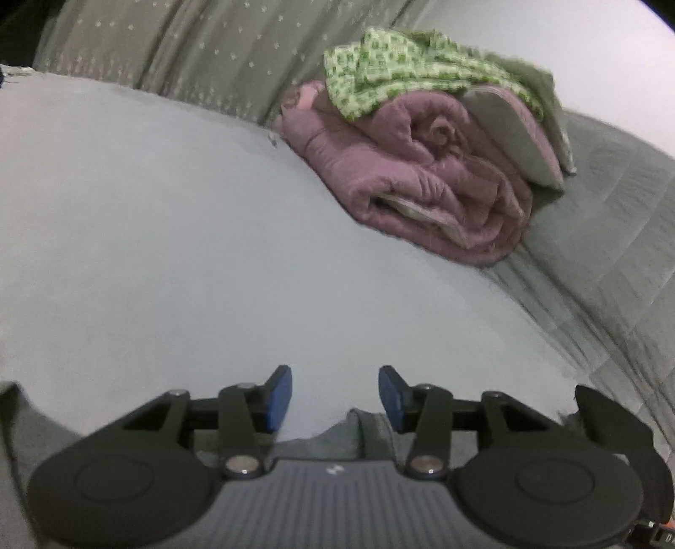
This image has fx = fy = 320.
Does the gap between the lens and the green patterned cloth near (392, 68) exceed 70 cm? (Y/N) N
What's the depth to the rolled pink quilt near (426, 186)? 52.3 cm
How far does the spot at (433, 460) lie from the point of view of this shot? 6.0 cm
